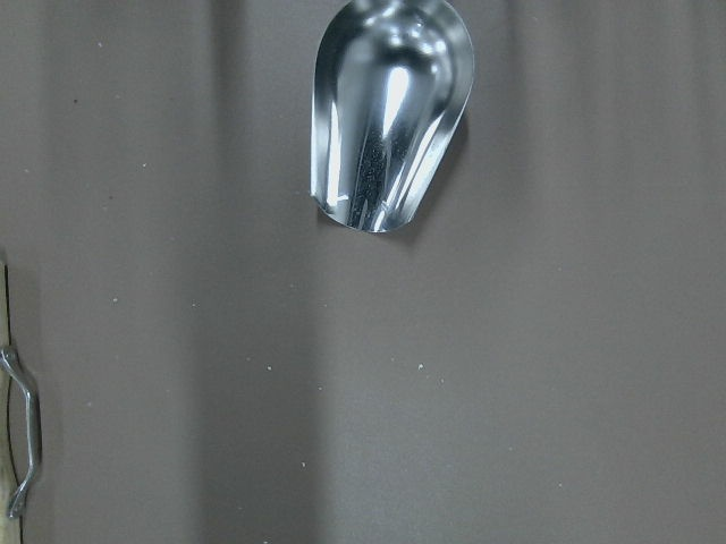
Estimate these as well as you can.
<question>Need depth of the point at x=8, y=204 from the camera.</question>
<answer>37.0 centimeters.</answer>
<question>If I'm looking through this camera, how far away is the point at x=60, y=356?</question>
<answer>36.7 centimeters.</answer>
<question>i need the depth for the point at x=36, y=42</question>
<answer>36.9 centimeters.</answer>
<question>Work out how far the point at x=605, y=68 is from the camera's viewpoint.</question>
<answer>34.9 centimeters.</answer>
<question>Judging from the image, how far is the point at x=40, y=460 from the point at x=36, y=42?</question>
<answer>29.5 centimeters.</answer>
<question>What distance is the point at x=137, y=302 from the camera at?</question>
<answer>36.4 centimeters.</answer>
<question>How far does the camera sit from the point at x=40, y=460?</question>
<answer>36.7 centimeters.</answer>
